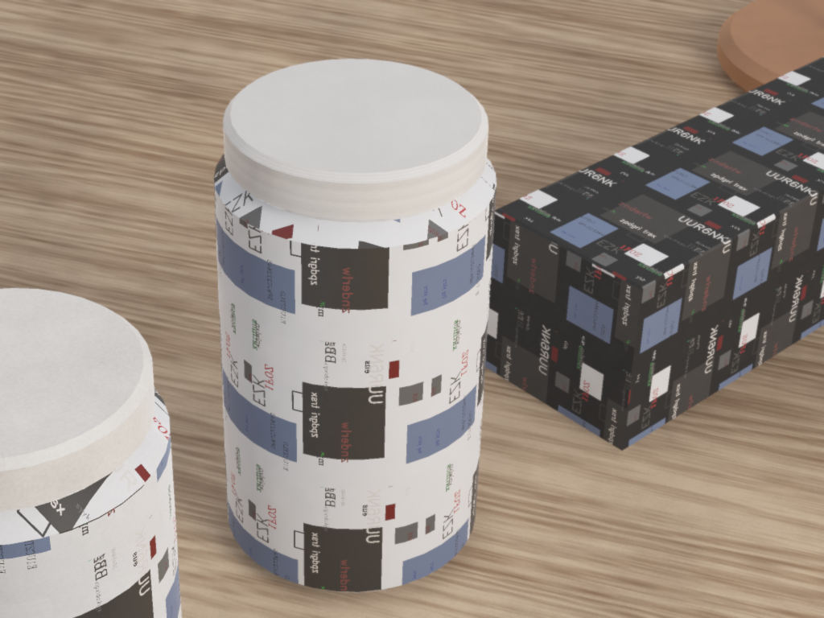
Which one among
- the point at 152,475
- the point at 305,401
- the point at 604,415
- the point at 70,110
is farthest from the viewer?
the point at 70,110

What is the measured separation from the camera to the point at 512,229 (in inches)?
23.36

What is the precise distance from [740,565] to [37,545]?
25.3 cm

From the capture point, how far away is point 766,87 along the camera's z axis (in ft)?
2.246

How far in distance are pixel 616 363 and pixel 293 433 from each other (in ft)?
0.444

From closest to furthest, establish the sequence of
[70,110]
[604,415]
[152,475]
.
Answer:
1. [152,475]
2. [604,415]
3. [70,110]

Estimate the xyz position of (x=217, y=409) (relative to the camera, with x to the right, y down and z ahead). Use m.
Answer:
(-0.069, 0.036, 0.608)

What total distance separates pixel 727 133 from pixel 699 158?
0.024 metres

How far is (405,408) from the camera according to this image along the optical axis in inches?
19.24

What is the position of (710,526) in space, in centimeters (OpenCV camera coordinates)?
(9.8, 7.1, 56.2)

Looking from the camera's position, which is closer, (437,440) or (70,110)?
(437,440)

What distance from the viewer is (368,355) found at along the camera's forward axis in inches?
18.70

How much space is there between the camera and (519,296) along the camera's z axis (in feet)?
1.982

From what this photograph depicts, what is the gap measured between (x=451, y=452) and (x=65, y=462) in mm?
159

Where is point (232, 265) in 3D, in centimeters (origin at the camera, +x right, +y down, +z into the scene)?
(-5.0, -1.2, 48.0)

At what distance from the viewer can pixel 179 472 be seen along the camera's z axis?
57.8cm

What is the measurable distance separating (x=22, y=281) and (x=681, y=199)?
259 millimetres

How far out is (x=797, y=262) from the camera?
0.626 meters

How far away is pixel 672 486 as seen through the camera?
0.579 m

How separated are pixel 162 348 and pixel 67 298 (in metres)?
0.214

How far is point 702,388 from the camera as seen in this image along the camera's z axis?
24.24 inches
